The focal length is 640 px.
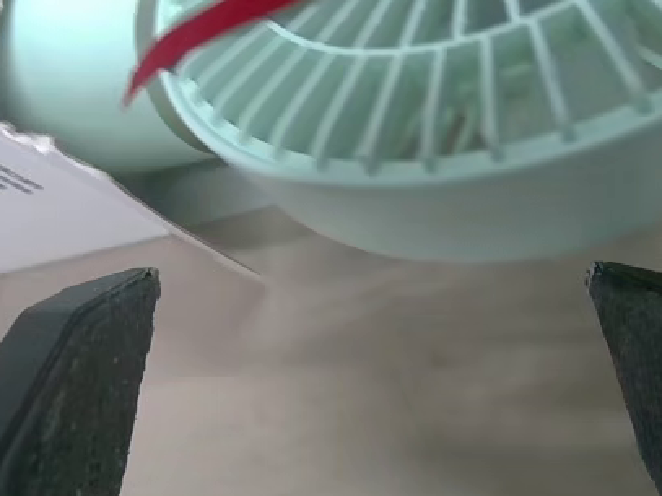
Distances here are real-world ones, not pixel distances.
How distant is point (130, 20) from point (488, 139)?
0.13 meters

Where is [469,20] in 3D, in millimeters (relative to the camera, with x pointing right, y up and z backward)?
(20, 33, -91)

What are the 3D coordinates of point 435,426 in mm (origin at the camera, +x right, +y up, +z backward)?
(23, -39, -139)

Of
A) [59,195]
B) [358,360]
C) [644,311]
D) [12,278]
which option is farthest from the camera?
[12,278]

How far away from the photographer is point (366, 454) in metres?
0.14

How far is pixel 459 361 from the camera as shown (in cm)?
14.2

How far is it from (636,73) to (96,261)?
207 millimetres

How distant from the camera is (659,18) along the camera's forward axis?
0.240ft

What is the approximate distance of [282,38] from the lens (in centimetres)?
10.7

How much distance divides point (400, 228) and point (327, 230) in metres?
0.01

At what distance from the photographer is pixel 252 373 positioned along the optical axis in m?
0.17

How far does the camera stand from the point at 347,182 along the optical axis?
0.284ft

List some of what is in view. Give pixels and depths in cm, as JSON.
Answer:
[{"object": "grille", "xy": [506, 51], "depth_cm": 8.3}]

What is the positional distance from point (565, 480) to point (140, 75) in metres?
0.12

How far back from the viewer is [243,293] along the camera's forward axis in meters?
0.19

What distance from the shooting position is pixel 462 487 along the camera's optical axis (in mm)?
130

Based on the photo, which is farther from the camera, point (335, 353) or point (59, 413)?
point (335, 353)

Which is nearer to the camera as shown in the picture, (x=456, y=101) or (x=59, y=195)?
(x=456, y=101)
